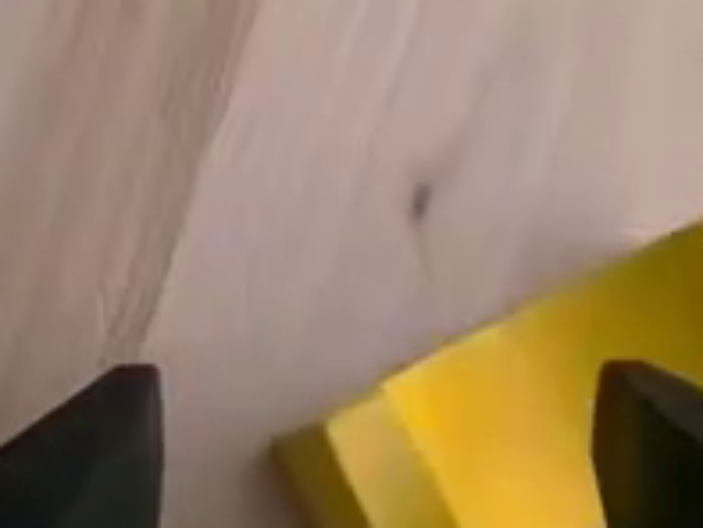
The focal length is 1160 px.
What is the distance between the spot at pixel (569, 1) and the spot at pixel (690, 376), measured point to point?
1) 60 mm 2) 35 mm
1
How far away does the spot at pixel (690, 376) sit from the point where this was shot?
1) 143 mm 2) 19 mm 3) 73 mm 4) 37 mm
1
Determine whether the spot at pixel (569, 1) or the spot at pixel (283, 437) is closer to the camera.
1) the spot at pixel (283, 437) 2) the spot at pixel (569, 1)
1
